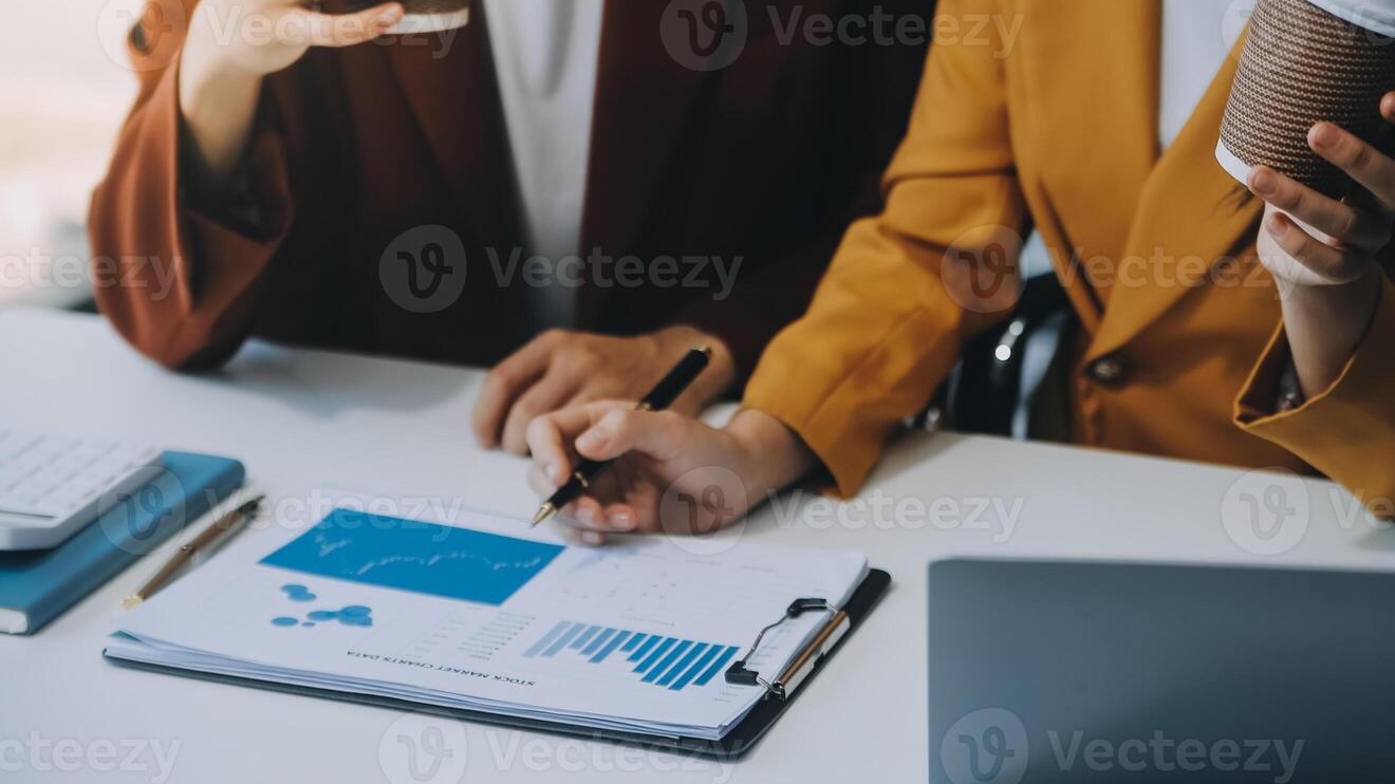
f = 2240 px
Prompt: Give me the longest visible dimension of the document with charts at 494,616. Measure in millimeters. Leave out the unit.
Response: 298

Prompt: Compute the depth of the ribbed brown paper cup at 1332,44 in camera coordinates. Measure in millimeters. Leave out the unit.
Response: 849

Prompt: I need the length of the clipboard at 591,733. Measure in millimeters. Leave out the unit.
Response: 287

